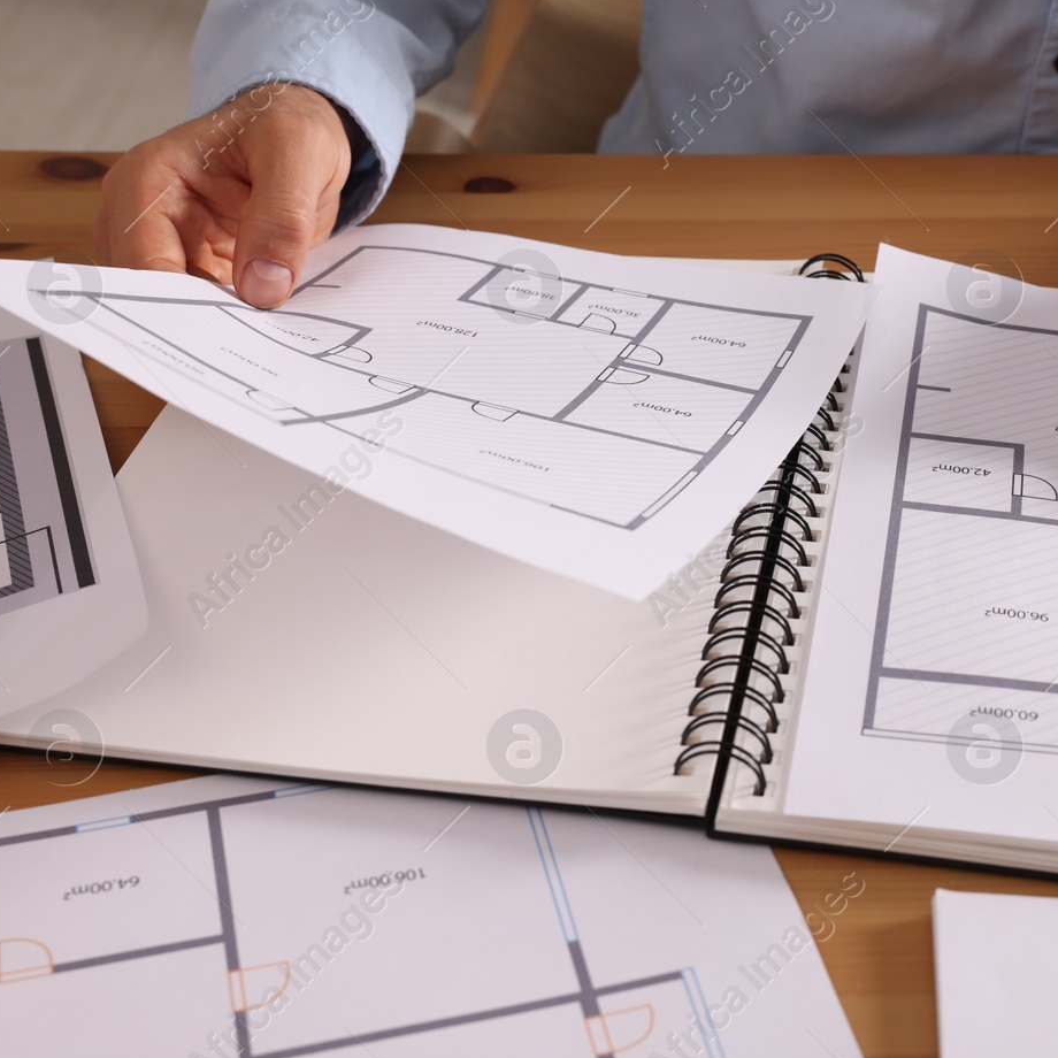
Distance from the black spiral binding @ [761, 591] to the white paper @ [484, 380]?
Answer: My estimate is 113 mm.
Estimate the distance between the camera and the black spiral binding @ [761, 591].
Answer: I'd say 437 mm.
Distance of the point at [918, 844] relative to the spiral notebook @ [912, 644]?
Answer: My estimate is 58 mm.
